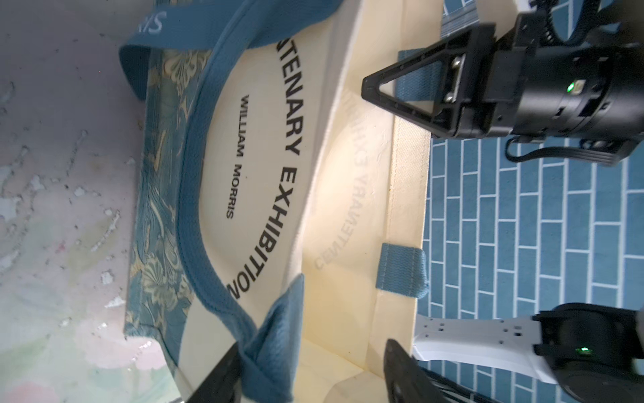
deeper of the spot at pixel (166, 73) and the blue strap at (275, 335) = spot at pixel (166, 73)
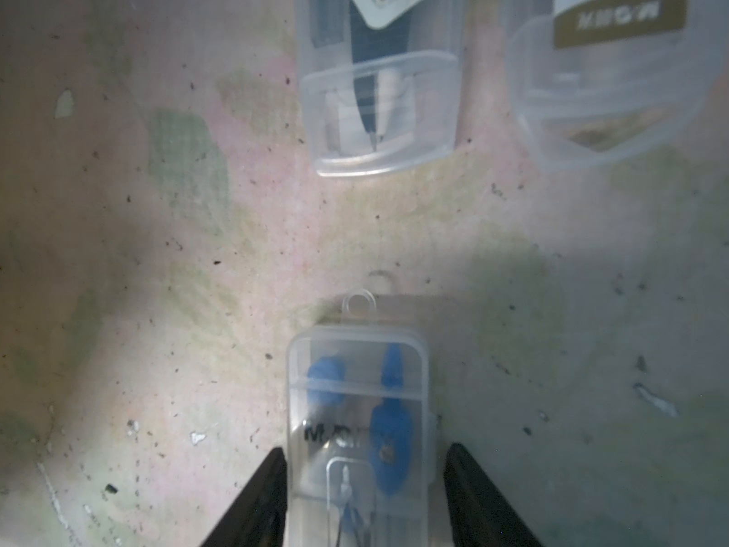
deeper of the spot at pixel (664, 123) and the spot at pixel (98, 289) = spot at pixel (98, 289)
